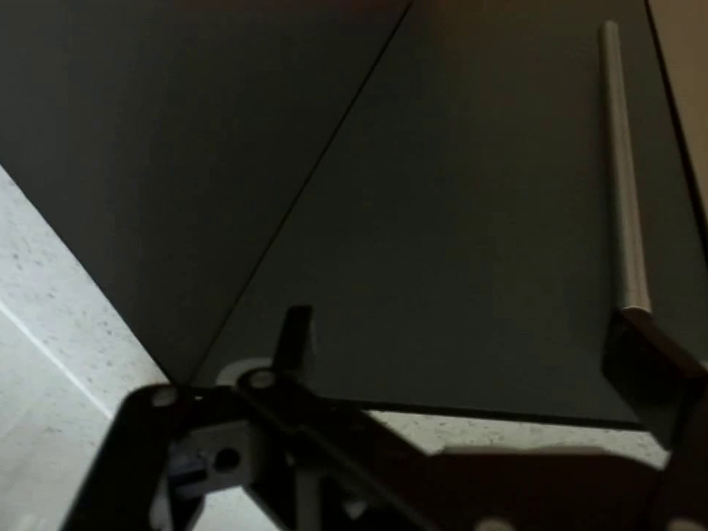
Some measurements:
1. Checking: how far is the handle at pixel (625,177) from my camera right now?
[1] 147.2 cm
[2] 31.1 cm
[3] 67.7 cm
[2]
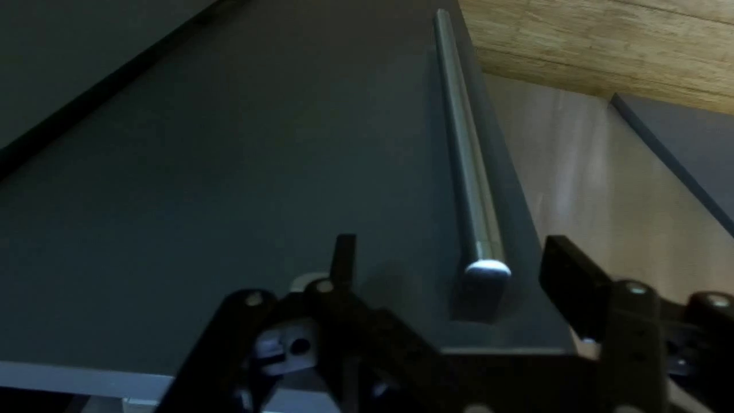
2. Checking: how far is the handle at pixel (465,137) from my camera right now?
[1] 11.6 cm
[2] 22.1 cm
[2]
